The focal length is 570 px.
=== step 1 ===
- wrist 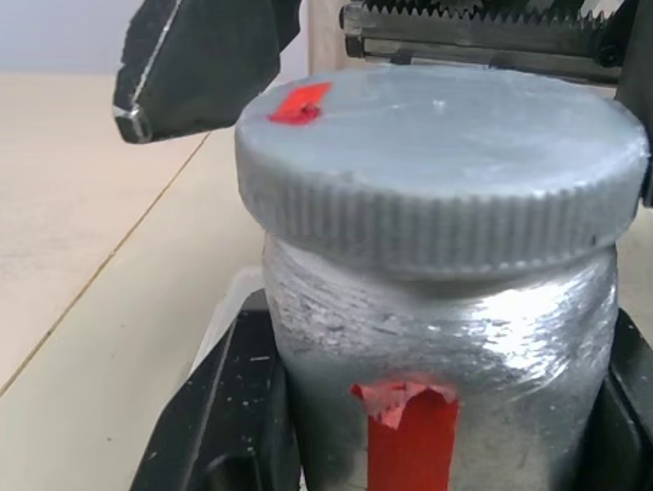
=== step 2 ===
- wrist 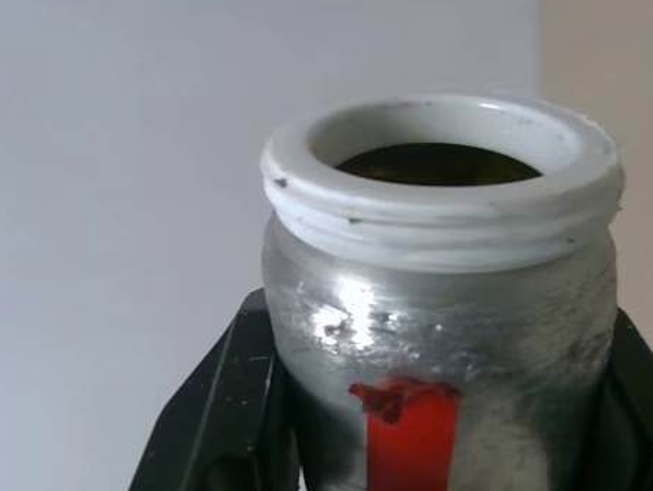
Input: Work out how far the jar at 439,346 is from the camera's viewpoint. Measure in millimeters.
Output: 56 mm
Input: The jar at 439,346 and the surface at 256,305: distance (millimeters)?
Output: 31 mm
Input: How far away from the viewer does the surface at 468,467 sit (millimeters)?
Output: 62 mm
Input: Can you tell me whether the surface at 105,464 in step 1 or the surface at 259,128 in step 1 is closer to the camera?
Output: the surface at 259,128 in step 1
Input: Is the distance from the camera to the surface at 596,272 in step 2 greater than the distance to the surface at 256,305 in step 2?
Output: no
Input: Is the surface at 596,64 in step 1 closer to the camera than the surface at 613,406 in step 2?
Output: no
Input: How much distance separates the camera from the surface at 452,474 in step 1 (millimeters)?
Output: 63 mm
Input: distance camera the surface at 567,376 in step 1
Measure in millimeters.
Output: 60 mm
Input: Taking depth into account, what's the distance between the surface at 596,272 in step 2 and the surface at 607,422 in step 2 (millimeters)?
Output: 20 mm
